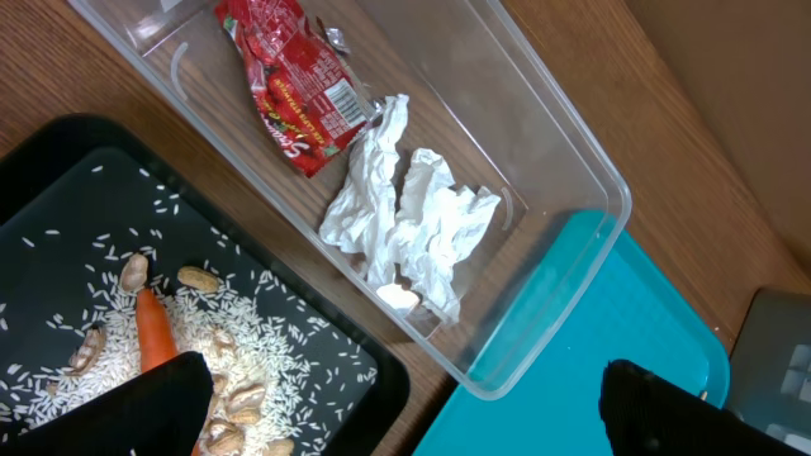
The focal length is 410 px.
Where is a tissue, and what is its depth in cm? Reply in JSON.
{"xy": [444, 217], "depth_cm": 32.2}
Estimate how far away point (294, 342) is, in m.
0.296
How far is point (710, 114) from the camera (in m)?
0.480
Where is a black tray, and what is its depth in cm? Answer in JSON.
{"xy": [66, 198], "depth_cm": 24.6}
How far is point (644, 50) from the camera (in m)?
0.452
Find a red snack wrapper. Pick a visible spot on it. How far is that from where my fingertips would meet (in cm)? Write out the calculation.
Where the fingertips would meet: pixel (402, 375), depth ~ 9.5 cm
Red snack wrapper: pixel (306, 96), depth ~ 28.1 cm
Forward = object depth - fingertip depth = 28.1 - 9.5 = 18.6 cm
Right of the fingertips ~ -6.8 cm
Down from the fingertips ~ -12.4 cm
Straight-line distance = sqrt(forward**2 + right**2 + down**2) = sqrt(18.6**2 + (-6.8)**2 + (-12.4)**2) = 23.4 cm
